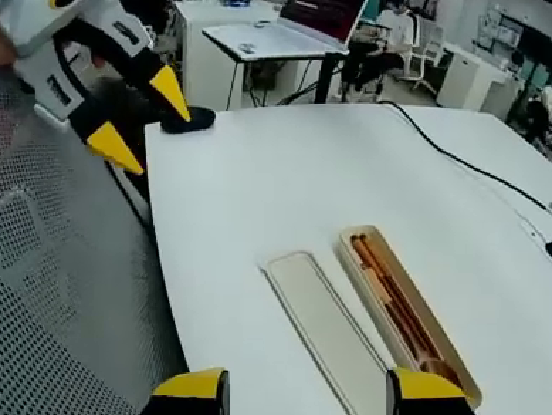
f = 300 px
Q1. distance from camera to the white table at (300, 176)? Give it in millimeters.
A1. 437 millimeters

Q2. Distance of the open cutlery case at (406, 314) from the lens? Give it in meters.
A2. 0.264 meters

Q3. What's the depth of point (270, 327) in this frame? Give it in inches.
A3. 10.3 inches

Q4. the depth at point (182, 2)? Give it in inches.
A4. 116.8 inches

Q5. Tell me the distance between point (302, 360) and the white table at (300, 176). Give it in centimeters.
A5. 26.7 centimeters

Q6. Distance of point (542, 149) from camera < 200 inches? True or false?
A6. true

